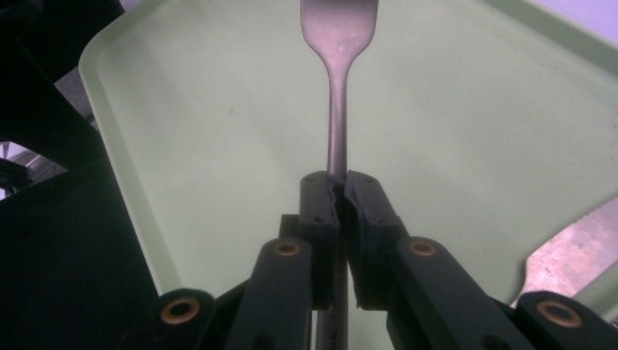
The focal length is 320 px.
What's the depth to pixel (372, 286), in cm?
About 7.6 centimetres from the camera.
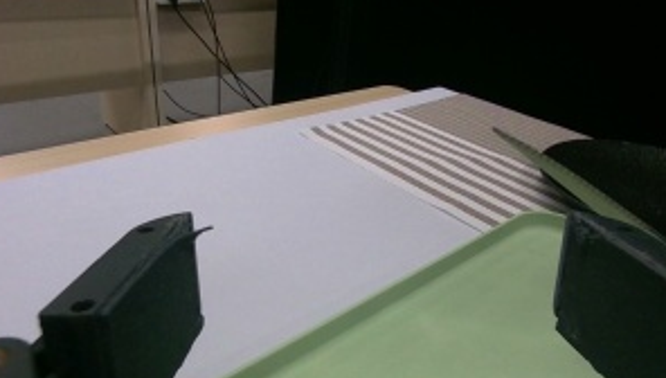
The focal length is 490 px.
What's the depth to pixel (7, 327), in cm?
About 25.3 centimetres from the camera.
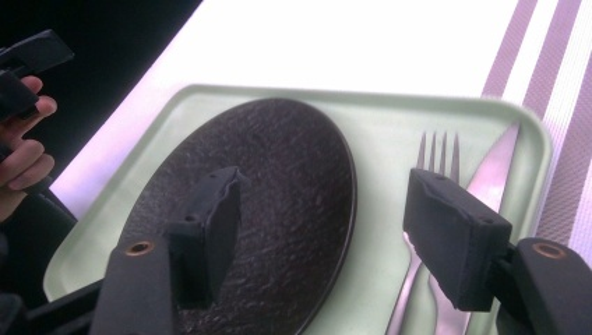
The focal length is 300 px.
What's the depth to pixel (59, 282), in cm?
About 30.4 centimetres from the camera.
